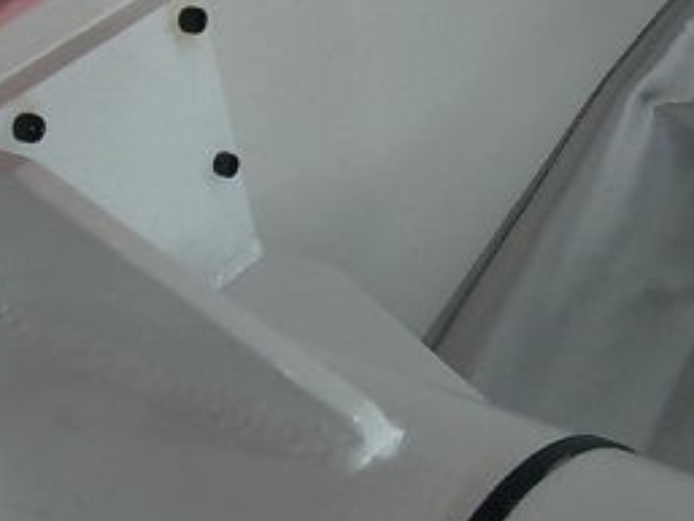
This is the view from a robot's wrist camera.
Please compute the straight-line distance between point [106, 20] and the white pedestal at [28, 519]. ~17.5 centimeters
Depth reading at point [33, 182]? ~35.6 centimeters
In terms of distance to the camera, which is greater: the white pedestal at [28, 519] or point [571, 484]? the white pedestal at [28, 519]
